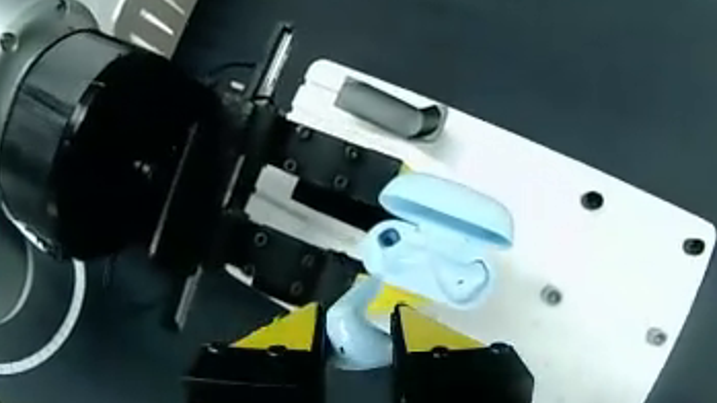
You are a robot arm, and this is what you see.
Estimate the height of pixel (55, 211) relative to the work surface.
19.3 cm.
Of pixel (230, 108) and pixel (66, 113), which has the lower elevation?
Pixel (230, 108).
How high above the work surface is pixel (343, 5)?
0.0 cm.
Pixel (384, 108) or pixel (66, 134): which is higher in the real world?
Pixel (66, 134).
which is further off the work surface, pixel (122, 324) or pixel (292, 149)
Pixel (292, 149).
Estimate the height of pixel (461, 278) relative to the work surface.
11.5 cm.
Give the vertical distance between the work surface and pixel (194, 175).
13.1 cm.
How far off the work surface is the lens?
27.0 cm.
